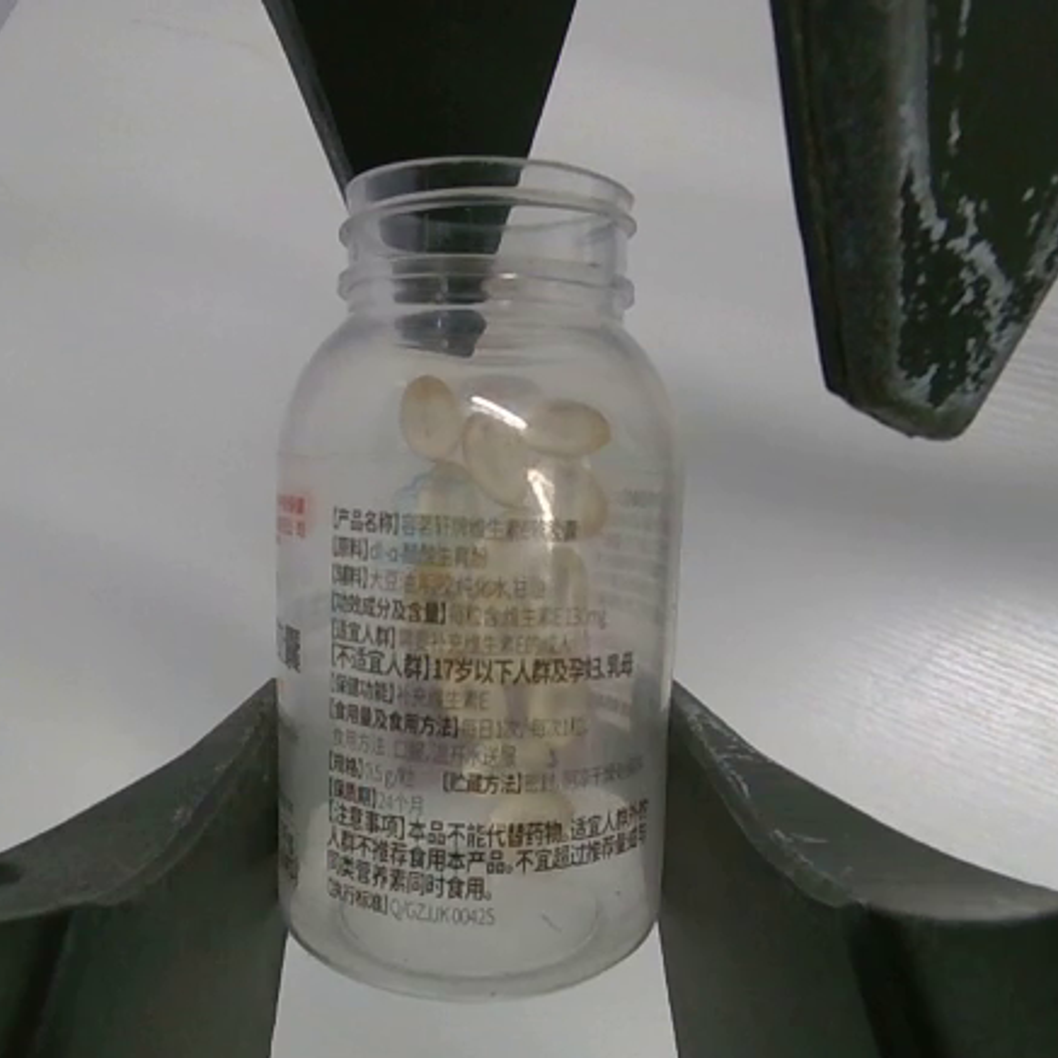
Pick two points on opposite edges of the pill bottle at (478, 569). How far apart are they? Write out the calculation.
Actual span ≈ 9.5 cm
Edge pixels: (478, 158), (478, 996)
Span in pixels = 996 - 158 = 838 px
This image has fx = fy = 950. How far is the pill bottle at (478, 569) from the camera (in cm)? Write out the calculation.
Distance from the camera = focal length × actual span / span in pixels = 950 × 9.5 / 838 = 10.8 cm
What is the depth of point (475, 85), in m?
0.130
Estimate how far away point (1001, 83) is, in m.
0.061
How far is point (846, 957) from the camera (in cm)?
6.0
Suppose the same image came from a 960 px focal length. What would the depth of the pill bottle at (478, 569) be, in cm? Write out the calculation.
Distance from the camera = focal length × actual span / span in pixels = 960 × 9.5 / 838 = 10.9 cm
